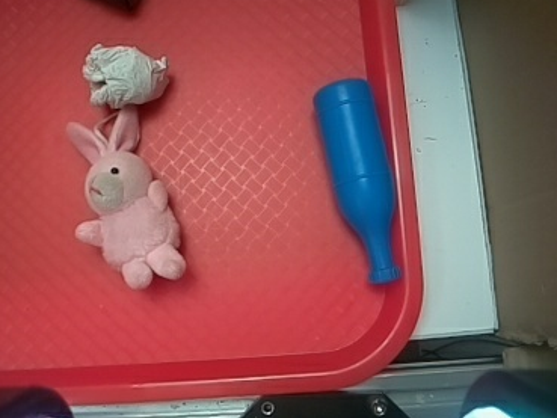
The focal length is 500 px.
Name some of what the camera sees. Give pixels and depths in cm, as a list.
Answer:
- pink plush bunny (127, 207): 25.1 cm
- red tray (390, 307): 27.1 cm
- white paper (124, 73): 26.1 cm
- blue bottle (358, 172): 26.1 cm

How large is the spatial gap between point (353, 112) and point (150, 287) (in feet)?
0.481

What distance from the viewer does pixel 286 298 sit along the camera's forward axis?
0.278 m

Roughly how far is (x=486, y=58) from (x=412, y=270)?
0.122m

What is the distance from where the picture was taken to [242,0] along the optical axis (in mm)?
303

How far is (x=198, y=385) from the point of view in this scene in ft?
0.840

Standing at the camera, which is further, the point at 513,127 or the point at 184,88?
the point at 184,88

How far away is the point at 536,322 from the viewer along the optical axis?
241 millimetres

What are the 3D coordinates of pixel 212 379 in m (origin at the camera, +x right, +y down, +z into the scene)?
(-0.035, 0.090, 0.258)

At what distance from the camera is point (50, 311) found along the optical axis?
0.274 m

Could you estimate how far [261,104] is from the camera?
294mm

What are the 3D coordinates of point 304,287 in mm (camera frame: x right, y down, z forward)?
(15, 44, 279)

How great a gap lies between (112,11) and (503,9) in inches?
8.63

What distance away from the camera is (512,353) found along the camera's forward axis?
0.879 feet

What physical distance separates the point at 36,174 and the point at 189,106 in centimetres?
9.8

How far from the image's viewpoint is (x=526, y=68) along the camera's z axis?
0.236 meters
